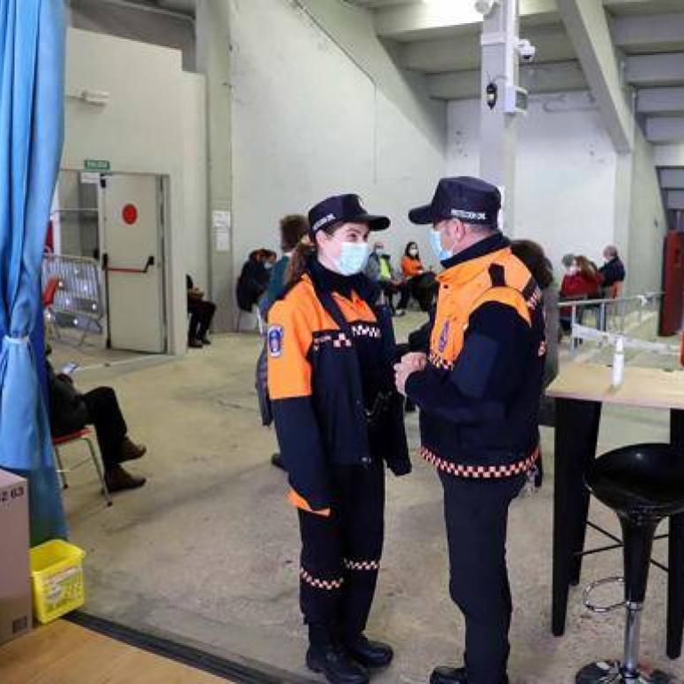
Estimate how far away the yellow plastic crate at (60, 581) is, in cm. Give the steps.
Opposite edges: (52, 539), (57, 619)
Physical size ≈ 29.5 cm
Size in pixels = √((57 − 52)² + (619 − 539)²) = 80 px
Focal length ≈ 800 px
Distance = focal length × physical size / size in pixels = 800 × 29.5 / 80 = 295.0 cm
